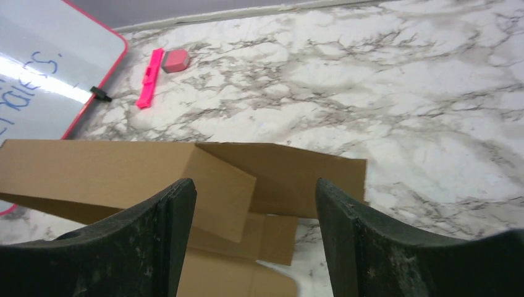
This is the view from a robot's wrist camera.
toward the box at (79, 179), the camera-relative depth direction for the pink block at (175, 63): closer
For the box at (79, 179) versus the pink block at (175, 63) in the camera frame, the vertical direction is down.
